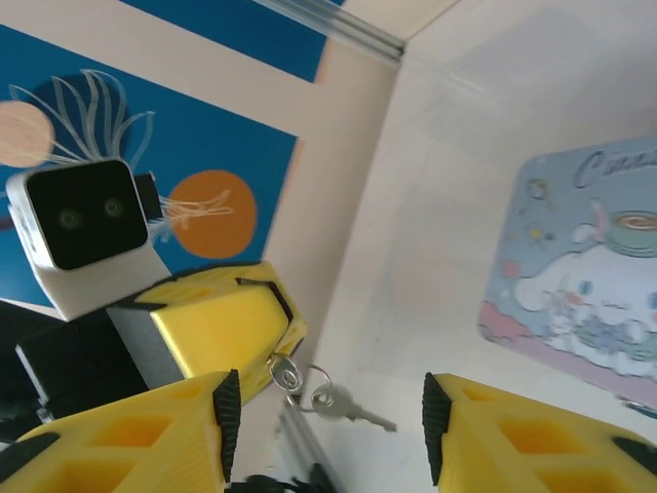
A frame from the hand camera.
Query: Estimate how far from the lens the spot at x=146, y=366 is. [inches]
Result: 5.7 inches
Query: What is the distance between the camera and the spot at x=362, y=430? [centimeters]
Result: 51.8 centimeters
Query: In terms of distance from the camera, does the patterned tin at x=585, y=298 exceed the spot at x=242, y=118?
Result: no
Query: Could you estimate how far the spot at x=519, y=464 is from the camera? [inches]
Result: 2.2 inches
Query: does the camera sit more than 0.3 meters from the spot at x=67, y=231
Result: no
